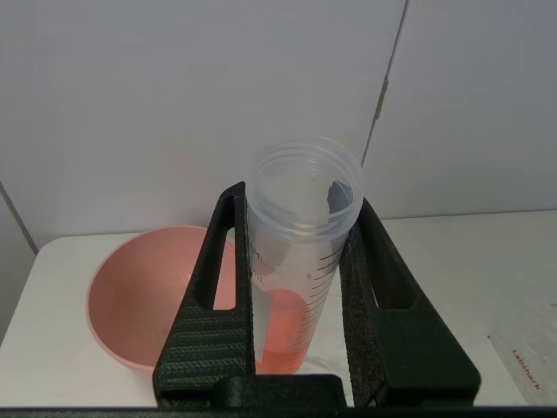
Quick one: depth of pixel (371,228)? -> 10.6 centimetres
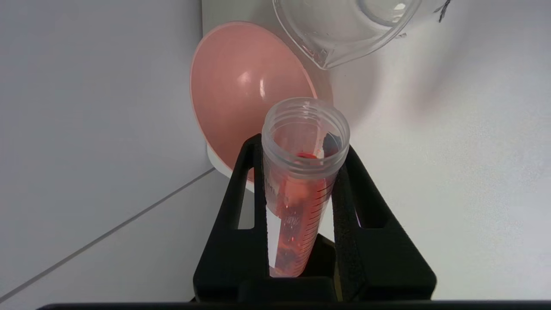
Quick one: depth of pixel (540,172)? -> 20.1 centimetres
